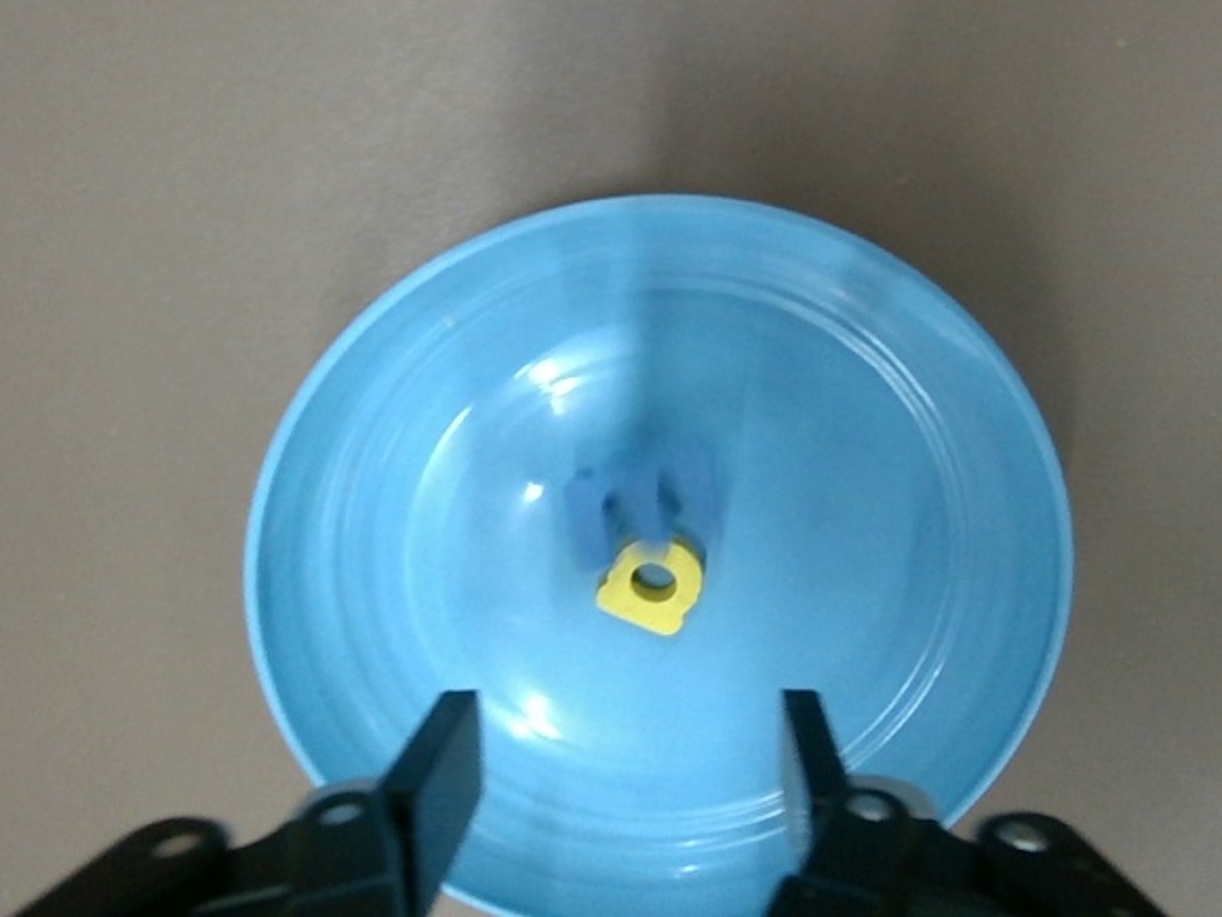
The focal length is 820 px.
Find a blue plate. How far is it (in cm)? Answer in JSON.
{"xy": [907, 433], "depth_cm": 20.4}
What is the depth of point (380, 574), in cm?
20.7
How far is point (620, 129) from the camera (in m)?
0.19
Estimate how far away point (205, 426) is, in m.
0.20
